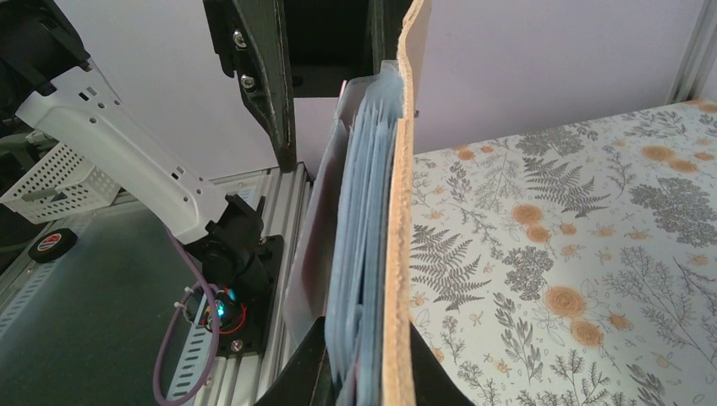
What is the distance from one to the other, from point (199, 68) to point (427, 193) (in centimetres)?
44.4

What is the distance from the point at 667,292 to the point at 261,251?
51.8 centimetres

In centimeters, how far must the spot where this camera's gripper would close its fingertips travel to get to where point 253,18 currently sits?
11.1

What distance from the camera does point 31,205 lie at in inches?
30.42

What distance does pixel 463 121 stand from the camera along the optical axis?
2.286ft

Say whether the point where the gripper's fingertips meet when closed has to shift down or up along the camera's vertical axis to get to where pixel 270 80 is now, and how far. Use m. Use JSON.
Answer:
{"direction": "up", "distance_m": 0.077}

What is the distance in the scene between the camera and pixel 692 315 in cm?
37.5

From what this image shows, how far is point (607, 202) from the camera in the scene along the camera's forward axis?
0.506 m

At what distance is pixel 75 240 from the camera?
720 millimetres

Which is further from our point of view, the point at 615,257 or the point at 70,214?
the point at 70,214

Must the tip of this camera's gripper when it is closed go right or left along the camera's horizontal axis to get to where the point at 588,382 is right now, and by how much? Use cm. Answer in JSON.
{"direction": "right", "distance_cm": 22.1}

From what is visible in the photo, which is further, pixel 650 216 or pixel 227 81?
pixel 227 81

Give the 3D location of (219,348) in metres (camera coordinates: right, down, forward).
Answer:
(-0.178, 0.180, 0.456)

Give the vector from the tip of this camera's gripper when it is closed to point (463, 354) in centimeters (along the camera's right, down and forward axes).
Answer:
(11.2, 12.9, 30.1)

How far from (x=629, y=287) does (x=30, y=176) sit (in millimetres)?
1160

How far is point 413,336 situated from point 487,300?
40.0 centimetres

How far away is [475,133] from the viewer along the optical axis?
71.4 centimetres

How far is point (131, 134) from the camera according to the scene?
356 millimetres

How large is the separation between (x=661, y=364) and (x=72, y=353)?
724 millimetres

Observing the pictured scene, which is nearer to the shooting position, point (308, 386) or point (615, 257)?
point (308, 386)

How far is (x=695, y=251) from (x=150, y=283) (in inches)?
29.81

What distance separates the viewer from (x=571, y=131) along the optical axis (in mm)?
642

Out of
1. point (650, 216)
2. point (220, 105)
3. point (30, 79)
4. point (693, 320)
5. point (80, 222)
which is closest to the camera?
point (30, 79)

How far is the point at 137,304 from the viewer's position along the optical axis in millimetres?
557

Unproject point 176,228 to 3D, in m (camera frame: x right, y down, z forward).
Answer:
(-0.202, 0.025, 0.398)

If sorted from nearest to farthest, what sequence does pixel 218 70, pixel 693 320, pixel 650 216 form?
pixel 693 320, pixel 650 216, pixel 218 70

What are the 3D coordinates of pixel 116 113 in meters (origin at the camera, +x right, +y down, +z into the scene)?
(-0.237, -0.090, 0.350)
